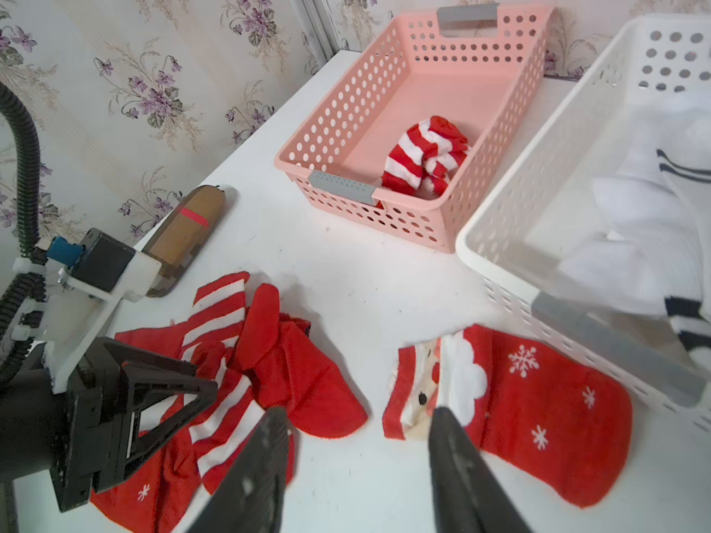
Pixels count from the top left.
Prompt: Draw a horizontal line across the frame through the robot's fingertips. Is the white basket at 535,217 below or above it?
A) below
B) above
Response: B

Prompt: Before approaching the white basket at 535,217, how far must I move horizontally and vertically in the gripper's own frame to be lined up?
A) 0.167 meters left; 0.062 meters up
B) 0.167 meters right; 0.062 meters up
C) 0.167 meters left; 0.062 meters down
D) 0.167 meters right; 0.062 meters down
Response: D

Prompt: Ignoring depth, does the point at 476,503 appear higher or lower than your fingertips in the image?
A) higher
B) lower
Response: B

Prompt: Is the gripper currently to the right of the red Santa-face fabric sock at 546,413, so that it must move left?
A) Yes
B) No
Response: B

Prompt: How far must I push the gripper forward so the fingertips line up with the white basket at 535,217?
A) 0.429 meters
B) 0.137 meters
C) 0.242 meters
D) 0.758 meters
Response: C

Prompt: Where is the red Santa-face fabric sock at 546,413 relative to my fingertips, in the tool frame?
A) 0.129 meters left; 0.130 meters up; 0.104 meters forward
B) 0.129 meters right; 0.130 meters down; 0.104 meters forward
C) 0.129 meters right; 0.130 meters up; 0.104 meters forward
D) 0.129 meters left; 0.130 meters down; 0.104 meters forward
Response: B

